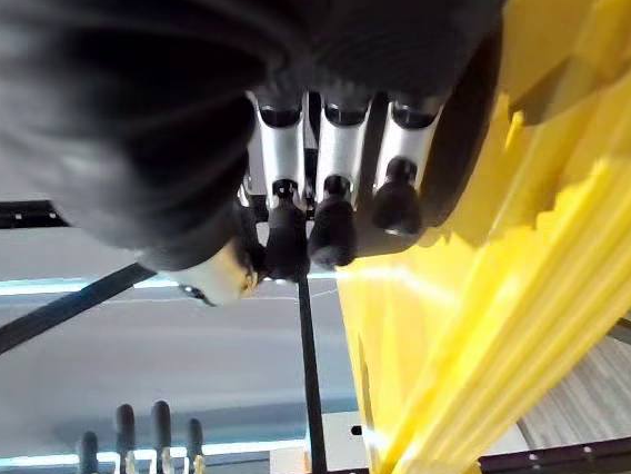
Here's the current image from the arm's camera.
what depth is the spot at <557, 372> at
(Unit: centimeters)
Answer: That's 16.4 cm.
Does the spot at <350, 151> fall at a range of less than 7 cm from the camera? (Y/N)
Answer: N
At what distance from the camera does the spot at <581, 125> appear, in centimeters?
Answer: 11.0 cm, roughly.
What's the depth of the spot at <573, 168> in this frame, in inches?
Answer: About 4.5 in from the camera.
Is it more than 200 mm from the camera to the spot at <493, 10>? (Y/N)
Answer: N
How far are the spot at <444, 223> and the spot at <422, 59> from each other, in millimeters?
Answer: About 86 mm, straight-line.
